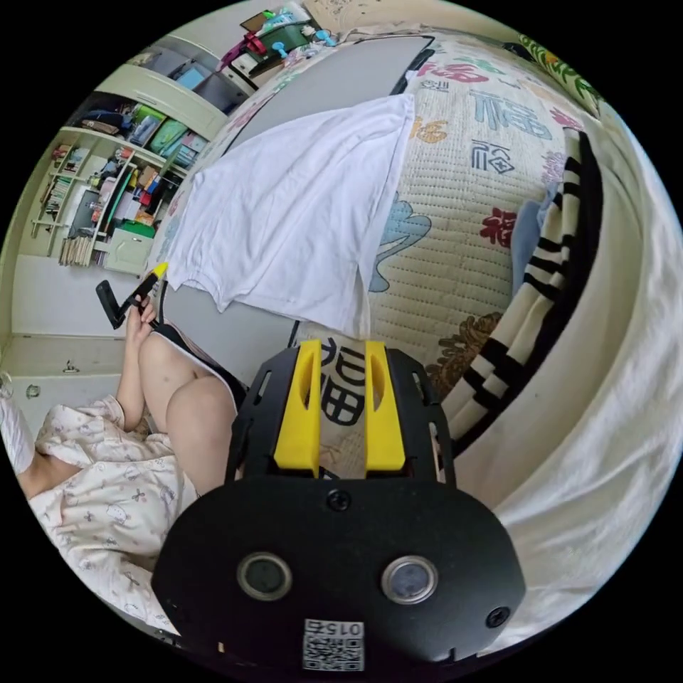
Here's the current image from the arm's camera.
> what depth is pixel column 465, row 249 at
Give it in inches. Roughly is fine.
Around 7 inches.
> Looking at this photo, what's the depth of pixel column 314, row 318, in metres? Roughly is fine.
It's 0.23 metres away.
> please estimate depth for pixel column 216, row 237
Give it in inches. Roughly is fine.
Around 12 inches.
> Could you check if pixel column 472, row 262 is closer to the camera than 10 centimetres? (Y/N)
N
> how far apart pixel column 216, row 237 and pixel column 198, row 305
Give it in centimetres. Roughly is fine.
About 13 centimetres apart.
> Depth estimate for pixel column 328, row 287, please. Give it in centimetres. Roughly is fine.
Roughly 22 centimetres from the viewpoint.
